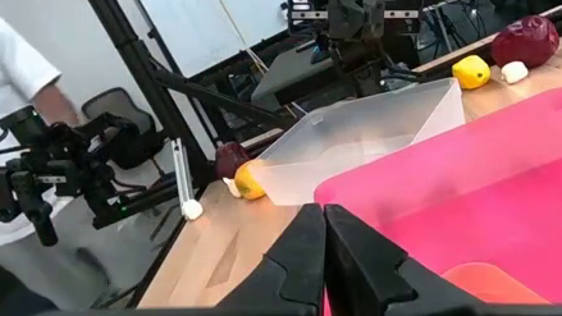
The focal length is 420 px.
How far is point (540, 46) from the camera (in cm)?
59.2
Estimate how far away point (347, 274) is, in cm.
7.8
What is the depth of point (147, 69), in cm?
75.2
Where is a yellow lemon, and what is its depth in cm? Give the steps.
Position in the image: (470, 71)
Opposite edges: (462, 60), (482, 85)
Size in the image = sqrt((482 - 462)^2 + (85 - 60)^2) = 32 px
Real size ≈ 4.9 cm
Depth = focal length * real size / size in the image = 420 * 4.9 / 32 = 64.3 cm
